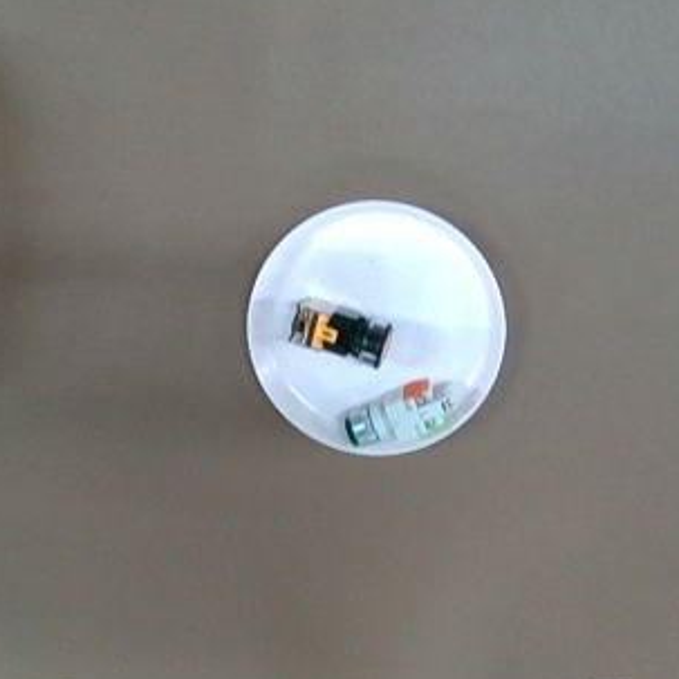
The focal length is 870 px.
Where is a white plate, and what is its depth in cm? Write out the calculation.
Pixel: (384, 261)
Endpoints: (286, 237), (467, 418)
Size in the image = sqrt((467 - 286)^2 + (418 - 237)^2) = 256 px
True size: about 18.2 cm
Distance = focal length * true size / size in the image = 870 * 18.2 / 256 = 61.9 cm
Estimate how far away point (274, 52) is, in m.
0.584
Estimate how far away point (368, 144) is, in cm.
59.8
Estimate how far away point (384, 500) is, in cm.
67.0
